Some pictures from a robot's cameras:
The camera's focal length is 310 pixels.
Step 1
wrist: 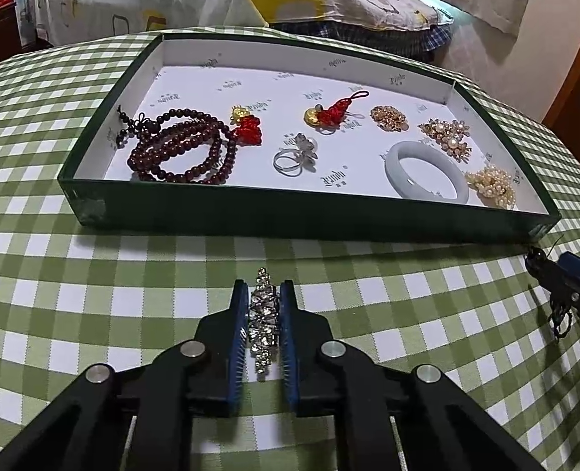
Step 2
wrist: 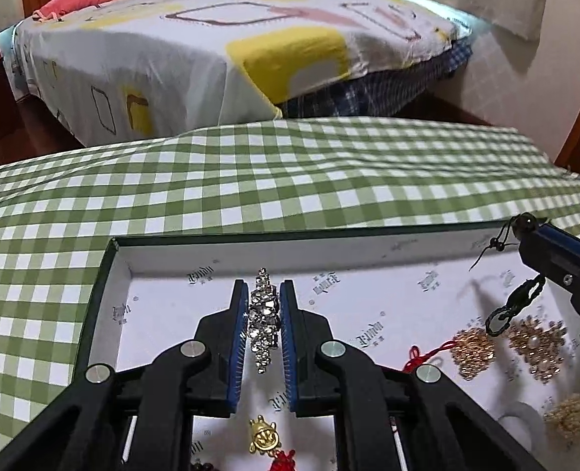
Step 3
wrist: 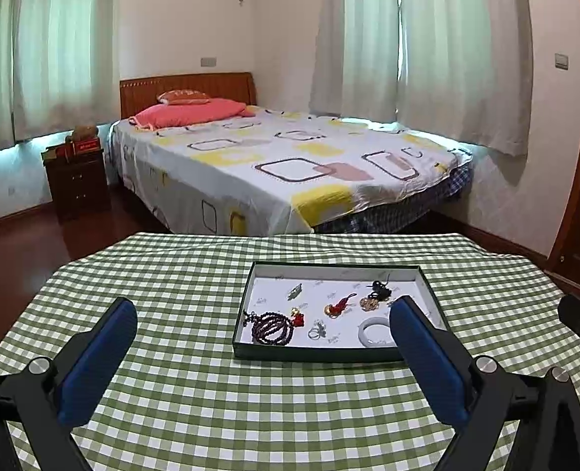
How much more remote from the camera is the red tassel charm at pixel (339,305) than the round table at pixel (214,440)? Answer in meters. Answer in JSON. {"estimate_m": 0.226}
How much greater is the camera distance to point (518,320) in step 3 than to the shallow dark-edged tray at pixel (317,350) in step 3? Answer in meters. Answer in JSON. {"estimate_m": 0.065}
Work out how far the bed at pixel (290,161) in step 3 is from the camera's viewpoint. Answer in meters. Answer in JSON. {"estimate_m": 1.088}
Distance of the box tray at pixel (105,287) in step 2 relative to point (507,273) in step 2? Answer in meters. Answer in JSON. {"estimate_m": 0.279}
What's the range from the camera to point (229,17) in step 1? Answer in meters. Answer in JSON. {"estimate_m": 0.386}
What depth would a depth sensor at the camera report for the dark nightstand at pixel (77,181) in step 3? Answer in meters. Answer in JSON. {"estimate_m": 1.785}
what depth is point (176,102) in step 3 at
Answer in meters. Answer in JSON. {"estimate_m": 2.083}
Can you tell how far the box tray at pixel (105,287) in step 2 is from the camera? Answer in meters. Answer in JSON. {"estimate_m": 0.144}
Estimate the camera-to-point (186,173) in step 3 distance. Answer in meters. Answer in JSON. {"estimate_m": 1.146}
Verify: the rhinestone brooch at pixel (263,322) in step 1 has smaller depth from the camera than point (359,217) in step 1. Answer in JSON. {"estimate": true}
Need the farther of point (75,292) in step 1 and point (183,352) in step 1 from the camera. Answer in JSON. {"estimate": "point (75,292) in step 1"}
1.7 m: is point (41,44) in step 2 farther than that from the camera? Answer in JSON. {"estimate": false}
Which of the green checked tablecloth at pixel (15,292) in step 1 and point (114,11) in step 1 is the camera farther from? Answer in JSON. {"estimate": "point (114,11) in step 1"}
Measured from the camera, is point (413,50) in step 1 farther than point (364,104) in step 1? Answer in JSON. {"estimate": true}
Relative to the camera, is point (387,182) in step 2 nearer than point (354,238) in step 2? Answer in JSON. {"estimate": false}
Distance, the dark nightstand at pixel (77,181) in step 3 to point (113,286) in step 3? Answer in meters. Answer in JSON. {"estimate_m": 1.757}
